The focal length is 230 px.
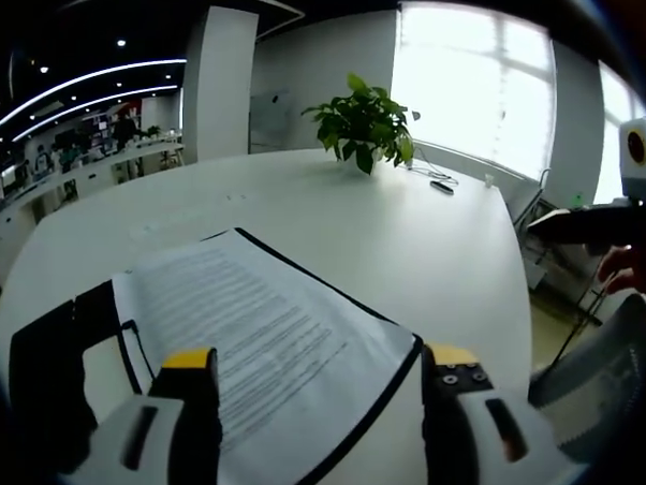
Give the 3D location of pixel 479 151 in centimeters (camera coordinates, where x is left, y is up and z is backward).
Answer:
(-152.1, 88.3, -168.1)

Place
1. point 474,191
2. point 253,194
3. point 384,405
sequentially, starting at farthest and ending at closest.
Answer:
1. point 474,191
2. point 253,194
3. point 384,405

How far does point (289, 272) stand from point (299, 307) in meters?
0.061

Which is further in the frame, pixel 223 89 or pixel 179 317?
pixel 223 89

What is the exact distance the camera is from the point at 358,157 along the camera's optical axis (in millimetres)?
685

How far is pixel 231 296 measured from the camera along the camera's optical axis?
213mm

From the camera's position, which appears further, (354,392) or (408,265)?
(408,265)

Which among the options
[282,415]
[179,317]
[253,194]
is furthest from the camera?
[253,194]

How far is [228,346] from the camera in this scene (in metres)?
0.162

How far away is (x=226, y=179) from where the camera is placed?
615 millimetres

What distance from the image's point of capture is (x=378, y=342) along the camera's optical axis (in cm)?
17.3

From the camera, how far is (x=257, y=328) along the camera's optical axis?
0.183 meters

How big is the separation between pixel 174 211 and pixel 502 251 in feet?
2.372

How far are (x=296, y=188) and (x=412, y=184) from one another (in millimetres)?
464

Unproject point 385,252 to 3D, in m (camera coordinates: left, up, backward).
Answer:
(-0.096, -0.015, -0.337)

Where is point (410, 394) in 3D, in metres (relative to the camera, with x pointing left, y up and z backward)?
(-0.073, -0.125, -0.145)

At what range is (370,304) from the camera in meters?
0.239

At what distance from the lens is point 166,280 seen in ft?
0.703

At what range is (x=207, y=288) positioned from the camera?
21.8cm

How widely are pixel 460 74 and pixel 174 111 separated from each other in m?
6.899

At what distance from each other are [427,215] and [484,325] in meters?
0.346

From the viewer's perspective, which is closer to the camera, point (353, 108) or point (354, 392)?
point (354, 392)

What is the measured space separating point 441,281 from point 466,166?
82.63 inches
